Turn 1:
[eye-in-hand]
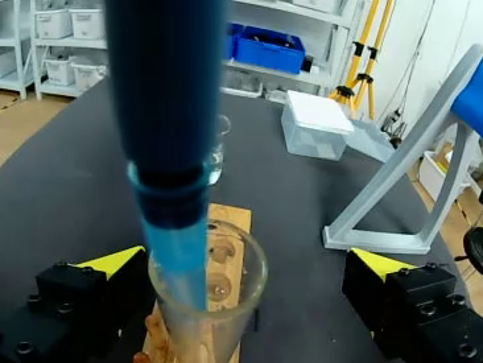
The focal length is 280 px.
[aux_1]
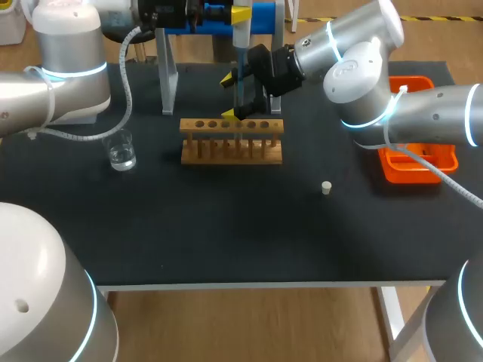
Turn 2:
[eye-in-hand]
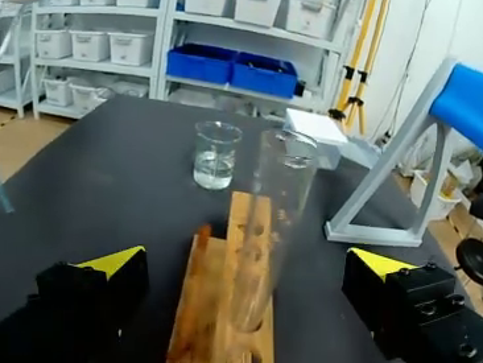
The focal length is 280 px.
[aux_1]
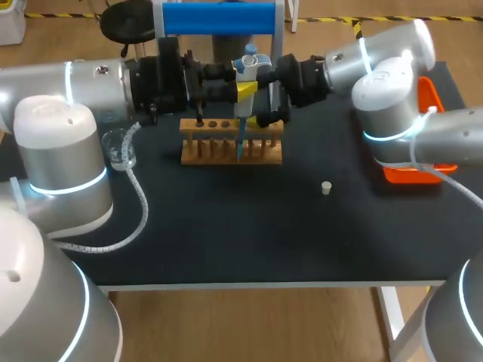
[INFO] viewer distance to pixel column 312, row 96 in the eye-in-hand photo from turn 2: 1846mm
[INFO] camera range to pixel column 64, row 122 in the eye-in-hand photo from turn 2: 1972mm
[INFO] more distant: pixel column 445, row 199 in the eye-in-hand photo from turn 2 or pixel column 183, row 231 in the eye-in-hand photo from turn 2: pixel column 445, row 199 in the eye-in-hand photo from turn 2
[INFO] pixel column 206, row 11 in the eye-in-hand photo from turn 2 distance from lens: 1457mm
